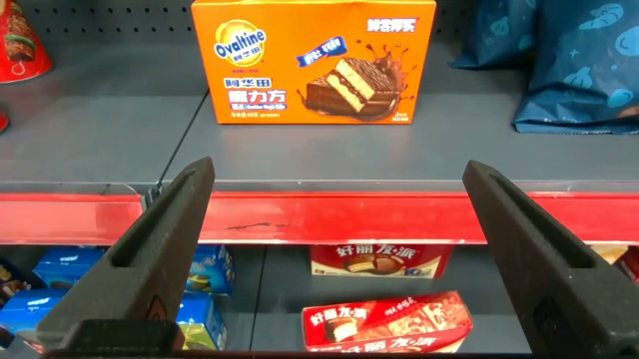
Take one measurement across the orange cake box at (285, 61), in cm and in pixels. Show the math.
Actual size: about 18.5 cm
Edges: (203, 61), (424, 61)
Size in the image = 424 - 203 = 221 px
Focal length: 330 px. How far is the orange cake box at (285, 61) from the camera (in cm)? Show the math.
Distance = focal length * actual size / size in the image = 330 * 18.5 / 221 = 27.6 cm
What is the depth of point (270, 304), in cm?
61.3
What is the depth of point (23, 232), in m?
0.25
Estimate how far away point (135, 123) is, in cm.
30.4
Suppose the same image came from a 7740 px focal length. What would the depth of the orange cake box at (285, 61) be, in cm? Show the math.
Distance = focal length * actual size / size in the image = 7740 * 18.5 / 221 = 647.9 cm
